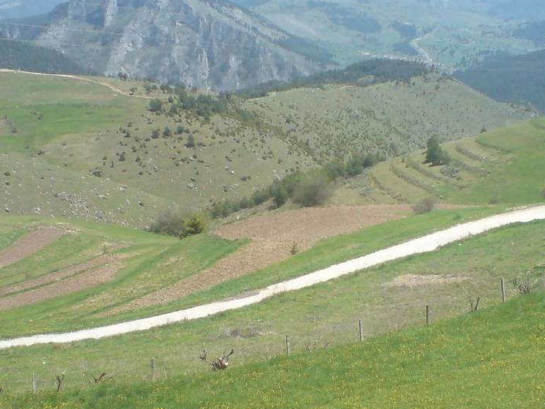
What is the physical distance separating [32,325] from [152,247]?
63.4ft

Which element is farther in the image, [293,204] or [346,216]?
[293,204]

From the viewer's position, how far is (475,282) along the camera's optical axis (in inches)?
1279

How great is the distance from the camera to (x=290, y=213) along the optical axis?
6113 centimetres

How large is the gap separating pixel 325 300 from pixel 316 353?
11981mm

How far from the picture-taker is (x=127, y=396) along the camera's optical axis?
1964cm

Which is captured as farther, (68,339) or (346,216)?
(346,216)

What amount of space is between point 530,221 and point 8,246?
133 ft

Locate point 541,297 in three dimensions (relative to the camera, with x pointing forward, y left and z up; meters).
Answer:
(24.11, -8.43, -2.91)

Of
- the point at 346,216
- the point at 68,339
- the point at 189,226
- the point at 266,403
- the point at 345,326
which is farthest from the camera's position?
the point at 189,226

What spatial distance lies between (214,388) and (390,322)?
9.53 m

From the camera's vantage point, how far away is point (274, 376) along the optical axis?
67.5 ft

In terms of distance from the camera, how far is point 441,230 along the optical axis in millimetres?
47250

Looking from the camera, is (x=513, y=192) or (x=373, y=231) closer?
(x=373, y=231)

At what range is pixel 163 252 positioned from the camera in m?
52.9

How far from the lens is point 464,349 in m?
21.3

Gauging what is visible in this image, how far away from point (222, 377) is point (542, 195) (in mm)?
60941

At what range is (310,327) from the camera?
96.2 feet

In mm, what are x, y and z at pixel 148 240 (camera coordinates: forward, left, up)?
(69057, 10946, -3161)

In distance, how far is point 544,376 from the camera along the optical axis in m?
18.1

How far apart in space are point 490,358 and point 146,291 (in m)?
27.9

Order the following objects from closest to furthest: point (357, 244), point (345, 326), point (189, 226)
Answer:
point (345, 326), point (357, 244), point (189, 226)

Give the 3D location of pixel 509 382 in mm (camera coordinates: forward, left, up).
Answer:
(17991, -5577, -4176)
